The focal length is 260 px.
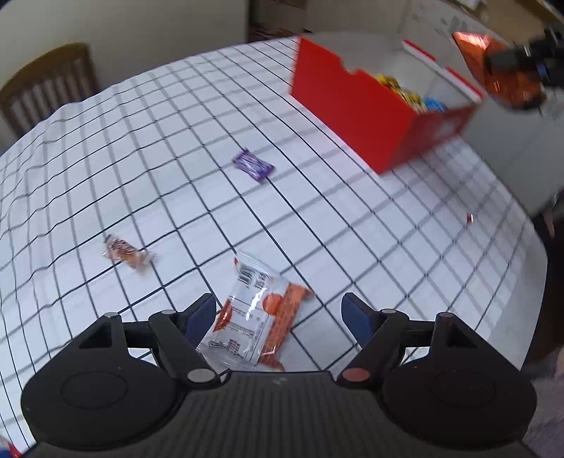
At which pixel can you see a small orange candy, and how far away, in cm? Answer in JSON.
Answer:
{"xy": [125, 251], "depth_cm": 22.8}

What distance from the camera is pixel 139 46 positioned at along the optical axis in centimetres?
77.0

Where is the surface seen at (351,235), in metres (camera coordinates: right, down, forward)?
(0.076, -0.001, 0.271)

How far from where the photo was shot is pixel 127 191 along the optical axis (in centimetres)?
26.9

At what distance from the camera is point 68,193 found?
10.21 inches

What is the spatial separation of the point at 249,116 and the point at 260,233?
0.625 ft

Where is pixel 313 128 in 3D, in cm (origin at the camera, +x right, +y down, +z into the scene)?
(4.8, -15.1, 34.8)

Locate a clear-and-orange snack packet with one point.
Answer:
(257, 314)

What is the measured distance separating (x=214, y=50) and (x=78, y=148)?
1.072 meters

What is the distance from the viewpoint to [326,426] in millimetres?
43

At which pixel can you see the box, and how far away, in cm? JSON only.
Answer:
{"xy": [356, 106], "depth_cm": 28.9}

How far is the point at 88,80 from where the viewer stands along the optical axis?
2.108 ft

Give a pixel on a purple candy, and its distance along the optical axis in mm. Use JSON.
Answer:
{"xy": [253, 166], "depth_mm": 295}

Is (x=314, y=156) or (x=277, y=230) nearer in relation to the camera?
(x=277, y=230)

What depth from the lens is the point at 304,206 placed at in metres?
0.282

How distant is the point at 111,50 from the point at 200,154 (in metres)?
0.946

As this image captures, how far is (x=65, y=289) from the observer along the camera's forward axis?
0.206 metres

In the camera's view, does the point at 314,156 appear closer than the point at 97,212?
No

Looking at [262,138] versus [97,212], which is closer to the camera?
[97,212]

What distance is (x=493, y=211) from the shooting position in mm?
322

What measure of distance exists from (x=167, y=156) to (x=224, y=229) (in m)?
0.131
